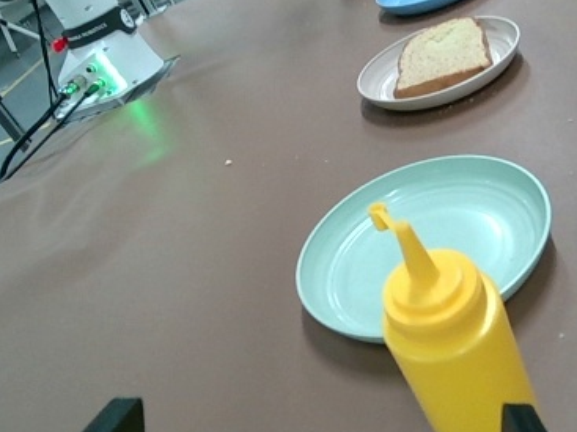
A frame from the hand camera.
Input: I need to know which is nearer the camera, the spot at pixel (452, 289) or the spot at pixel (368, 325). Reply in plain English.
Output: Going with the spot at pixel (452, 289).
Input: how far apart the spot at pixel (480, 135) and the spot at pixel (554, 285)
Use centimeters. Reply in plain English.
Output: That's roughly 22.1 cm.
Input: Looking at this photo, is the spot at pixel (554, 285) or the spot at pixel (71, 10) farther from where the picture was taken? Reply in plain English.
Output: I'd go with the spot at pixel (71, 10).
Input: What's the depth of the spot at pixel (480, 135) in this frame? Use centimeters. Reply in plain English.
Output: Estimated at 56.9 cm.
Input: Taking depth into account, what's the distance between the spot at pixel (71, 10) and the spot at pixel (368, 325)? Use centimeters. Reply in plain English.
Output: About 96.8 cm, straight-line.
